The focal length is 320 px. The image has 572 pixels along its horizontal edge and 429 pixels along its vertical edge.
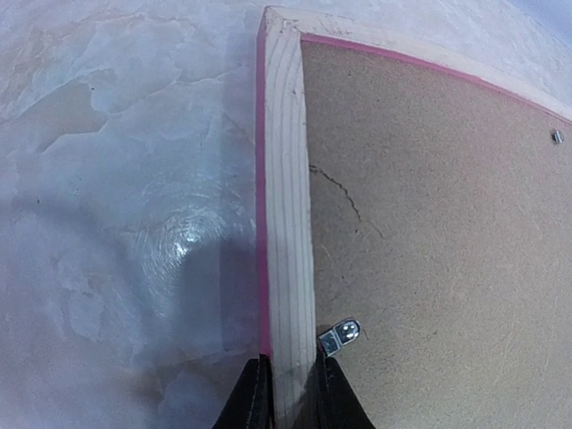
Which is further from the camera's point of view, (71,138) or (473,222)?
(473,222)

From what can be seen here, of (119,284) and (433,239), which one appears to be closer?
(119,284)

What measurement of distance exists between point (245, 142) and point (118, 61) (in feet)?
0.222

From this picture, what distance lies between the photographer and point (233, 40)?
4.88 inches

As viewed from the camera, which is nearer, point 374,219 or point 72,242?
point 72,242

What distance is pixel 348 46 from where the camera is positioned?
0.137 meters

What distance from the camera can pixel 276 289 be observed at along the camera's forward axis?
9.7 centimetres

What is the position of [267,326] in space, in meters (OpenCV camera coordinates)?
(-0.006, 0.035, 0.095)

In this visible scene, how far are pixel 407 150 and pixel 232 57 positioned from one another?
0.283ft

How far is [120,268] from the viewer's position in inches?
3.85

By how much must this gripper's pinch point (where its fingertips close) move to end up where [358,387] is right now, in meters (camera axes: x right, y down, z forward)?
(0.026, 0.015, 0.011)

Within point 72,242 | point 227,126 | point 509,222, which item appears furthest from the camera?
point 509,222

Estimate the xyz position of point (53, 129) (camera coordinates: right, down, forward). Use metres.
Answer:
(-0.093, -0.034, 0.099)

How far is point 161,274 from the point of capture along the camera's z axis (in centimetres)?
10.1

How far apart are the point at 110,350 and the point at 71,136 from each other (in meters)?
0.081

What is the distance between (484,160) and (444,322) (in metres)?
0.087

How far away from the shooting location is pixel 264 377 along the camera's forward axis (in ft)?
0.269

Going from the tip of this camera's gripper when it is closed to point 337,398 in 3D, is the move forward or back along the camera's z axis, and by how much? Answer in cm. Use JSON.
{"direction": "back", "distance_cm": 2.5}

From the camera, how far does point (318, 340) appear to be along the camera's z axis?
102 mm

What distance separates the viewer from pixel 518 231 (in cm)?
13.9

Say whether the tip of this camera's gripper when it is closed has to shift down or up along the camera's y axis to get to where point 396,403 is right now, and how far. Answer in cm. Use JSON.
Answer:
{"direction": "down", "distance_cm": 2.6}

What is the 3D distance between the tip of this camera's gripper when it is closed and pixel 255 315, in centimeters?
2.3

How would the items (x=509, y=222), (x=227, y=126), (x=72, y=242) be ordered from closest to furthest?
(x=72, y=242) → (x=227, y=126) → (x=509, y=222)

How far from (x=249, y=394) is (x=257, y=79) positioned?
11.4 cm

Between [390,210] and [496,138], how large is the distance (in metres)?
0.093

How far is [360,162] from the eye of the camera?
0.125 m

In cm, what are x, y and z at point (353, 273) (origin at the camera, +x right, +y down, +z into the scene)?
(2.5, 2.1, 11.4)
